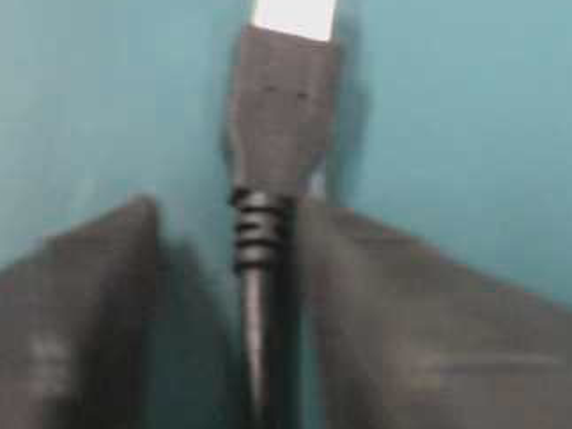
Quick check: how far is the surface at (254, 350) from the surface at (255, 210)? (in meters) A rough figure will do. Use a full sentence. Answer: Going straight from the surface at (254, 350) to the surface at (255, 210) covers 0.02 m.
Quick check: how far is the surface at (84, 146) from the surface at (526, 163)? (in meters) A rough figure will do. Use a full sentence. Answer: Going straight from the surface at (84, 146) to the surface at (526, 163) covers 0.06 m.
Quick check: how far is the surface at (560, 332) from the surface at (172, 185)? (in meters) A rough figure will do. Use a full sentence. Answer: Going straight from the surface at (560, 332) to the surface at (172, 185) covers 0.07 m.
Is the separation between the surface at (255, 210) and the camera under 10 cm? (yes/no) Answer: No.
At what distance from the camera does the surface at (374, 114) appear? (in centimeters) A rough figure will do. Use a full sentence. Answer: From the lens, the surface at (374, 114) is about 17 cm away.
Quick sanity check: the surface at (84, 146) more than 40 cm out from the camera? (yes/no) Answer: No.
